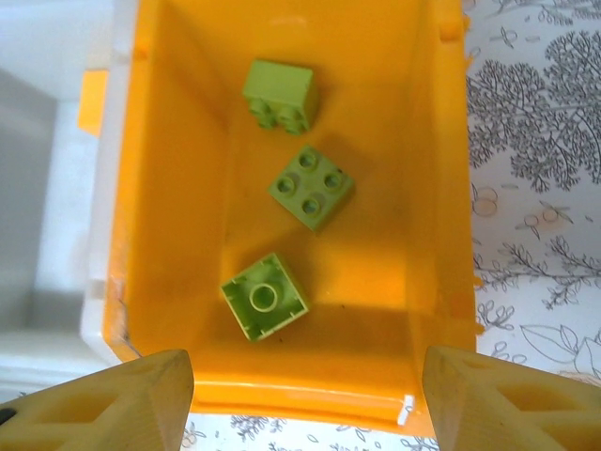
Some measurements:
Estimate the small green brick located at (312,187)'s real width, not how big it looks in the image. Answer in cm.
3.1cm

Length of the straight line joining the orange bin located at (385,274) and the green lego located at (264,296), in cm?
6.2cm

